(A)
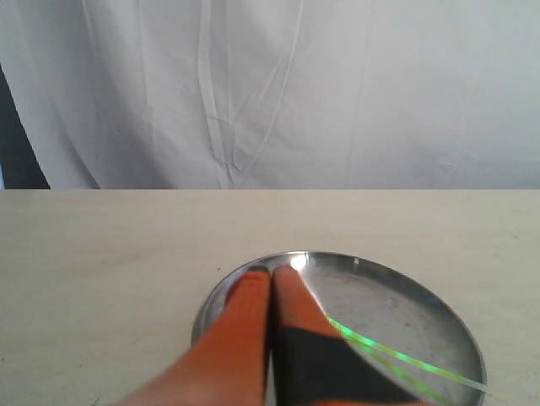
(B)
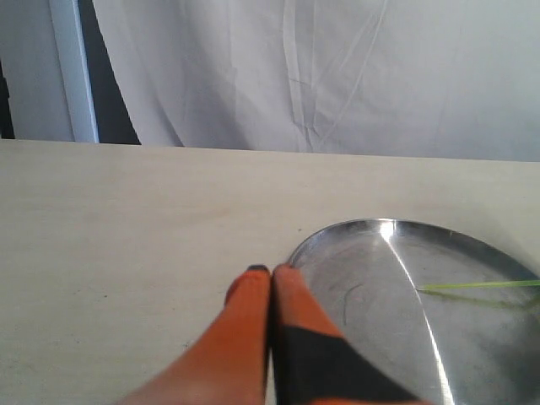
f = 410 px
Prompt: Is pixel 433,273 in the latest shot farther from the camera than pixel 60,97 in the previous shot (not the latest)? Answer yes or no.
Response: No

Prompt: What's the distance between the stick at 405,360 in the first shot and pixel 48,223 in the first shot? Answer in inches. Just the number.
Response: 18.3

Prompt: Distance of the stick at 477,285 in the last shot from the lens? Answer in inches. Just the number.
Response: 16.5

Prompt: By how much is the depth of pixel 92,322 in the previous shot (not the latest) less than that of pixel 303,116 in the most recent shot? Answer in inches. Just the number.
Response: 16.7

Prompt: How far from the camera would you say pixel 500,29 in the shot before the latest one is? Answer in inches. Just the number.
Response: 31.7

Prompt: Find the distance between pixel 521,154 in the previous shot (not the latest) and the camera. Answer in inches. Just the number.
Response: 35.9

